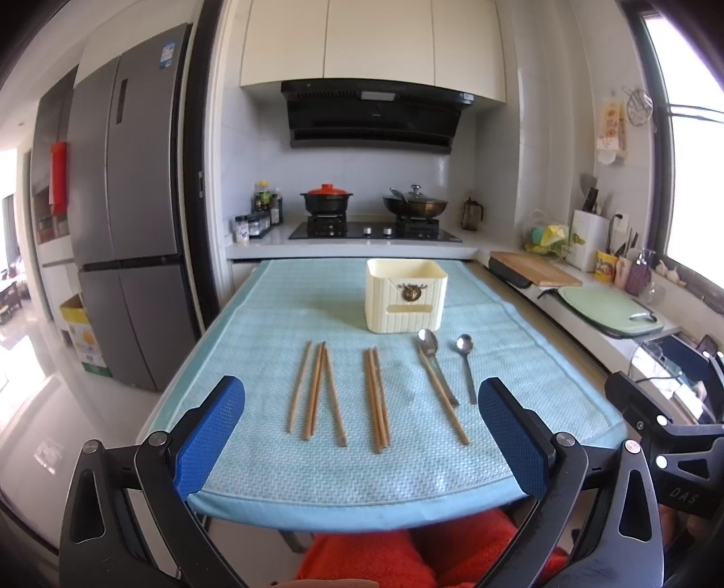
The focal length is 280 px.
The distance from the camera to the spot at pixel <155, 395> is 1.259 m.
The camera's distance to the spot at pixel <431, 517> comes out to 0.243 m.
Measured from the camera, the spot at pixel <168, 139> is 0.766 m away.
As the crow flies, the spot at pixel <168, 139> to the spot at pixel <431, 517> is 1.315 m.
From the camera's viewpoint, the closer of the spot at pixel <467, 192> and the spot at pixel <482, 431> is the spot at pixel <482, 431>.
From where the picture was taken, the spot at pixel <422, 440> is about 0.334 m away.
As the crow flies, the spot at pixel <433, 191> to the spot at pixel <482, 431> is 1.481 m.
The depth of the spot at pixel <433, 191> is 1.540 m.
